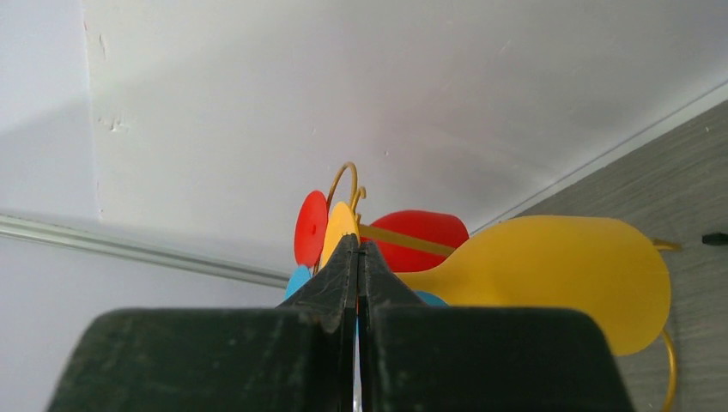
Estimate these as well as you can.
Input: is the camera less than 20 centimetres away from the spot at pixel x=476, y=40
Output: No
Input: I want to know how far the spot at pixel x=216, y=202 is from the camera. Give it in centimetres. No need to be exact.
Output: 60 centimetres
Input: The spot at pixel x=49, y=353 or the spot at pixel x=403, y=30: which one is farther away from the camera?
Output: The spot at pixel x=49, y=353
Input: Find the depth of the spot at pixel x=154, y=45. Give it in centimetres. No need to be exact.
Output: 37 centimetres
